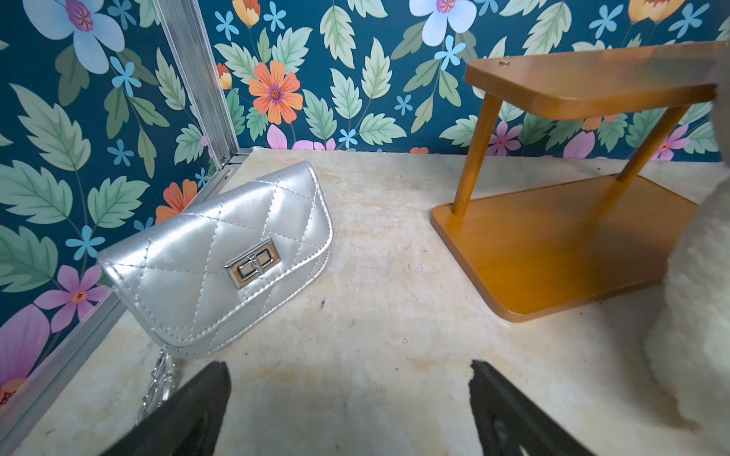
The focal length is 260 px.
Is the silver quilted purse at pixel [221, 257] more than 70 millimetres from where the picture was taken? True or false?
True
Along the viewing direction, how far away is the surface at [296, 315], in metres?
0.209 metres
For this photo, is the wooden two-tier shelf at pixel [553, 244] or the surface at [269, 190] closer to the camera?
The surface at [269, 190]
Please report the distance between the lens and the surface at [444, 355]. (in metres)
0.184 metres
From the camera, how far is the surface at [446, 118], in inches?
16.2 inches
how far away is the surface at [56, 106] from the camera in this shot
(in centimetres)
23.8 centimetres
